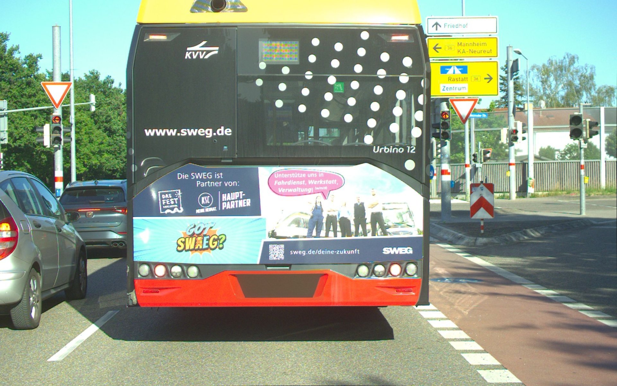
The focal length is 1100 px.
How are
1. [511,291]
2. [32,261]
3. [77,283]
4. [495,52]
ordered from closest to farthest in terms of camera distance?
[32,261] → [77,283] → [511,291] → [495,52]

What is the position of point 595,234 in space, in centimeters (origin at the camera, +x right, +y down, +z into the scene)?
(672, 105, 2561)

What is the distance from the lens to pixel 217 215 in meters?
9.08

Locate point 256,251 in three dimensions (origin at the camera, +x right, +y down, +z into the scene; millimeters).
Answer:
(-408, 504, 9043)

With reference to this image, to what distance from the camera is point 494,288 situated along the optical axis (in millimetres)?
14695

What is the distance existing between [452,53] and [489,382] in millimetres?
23249

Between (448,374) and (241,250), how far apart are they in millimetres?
1968

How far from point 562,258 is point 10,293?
11.7 metres

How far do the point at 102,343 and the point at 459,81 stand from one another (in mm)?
22102

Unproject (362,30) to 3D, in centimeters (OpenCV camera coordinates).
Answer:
(46, -129, 904)

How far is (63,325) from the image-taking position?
36.8 feet

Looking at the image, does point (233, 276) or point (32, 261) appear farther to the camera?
point (32, 261)

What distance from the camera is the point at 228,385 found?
7.90 metres

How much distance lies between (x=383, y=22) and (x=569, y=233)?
17844 millimetres

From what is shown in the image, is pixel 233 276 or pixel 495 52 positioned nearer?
pixel 233 276

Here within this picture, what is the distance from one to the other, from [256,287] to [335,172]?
1146mm

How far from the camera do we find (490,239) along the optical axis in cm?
2308

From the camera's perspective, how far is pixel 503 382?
26.5 ft

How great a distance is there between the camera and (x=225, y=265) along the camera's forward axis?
9076 millimetres

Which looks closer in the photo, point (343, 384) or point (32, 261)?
point (343, 384)

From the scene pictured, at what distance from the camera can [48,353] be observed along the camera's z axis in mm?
9432

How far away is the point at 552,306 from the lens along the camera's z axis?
12.7m

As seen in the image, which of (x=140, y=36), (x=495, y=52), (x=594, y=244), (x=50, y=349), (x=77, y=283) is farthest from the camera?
(x=495, y=52)
